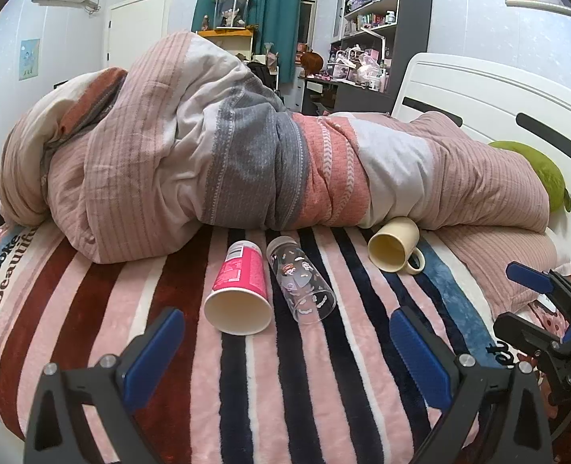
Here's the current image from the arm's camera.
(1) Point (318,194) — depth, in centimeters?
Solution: 40.5 centimeters
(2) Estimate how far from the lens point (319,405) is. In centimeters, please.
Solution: 22.3 centimeters
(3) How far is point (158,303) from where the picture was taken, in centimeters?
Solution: 30.8 centimeters
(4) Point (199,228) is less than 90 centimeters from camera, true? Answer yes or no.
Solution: Yes
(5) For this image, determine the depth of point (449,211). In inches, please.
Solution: 16.9 inches
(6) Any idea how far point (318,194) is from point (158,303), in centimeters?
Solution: 30.5 centimeters
